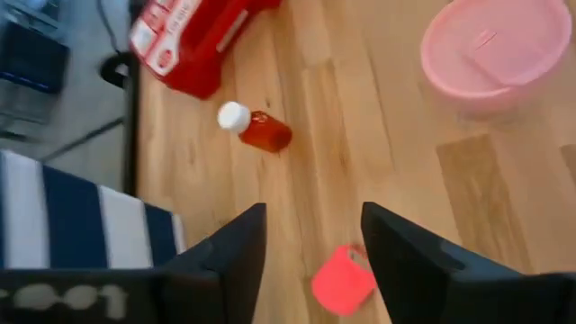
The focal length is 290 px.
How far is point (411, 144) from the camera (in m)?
0.312
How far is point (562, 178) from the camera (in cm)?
24.4
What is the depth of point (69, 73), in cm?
284.7
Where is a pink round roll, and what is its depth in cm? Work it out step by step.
Position in the image: (344, 281)
Endpoints: (326, 262), (368, 297)
Apparent size = √((368 − 326)² + (297 − 262)²) = 55 px
True size ≈ 5.3 cm
Depth = focal length × true size / apparent size = 290 × 5.3 / 55 = 27.9 cm
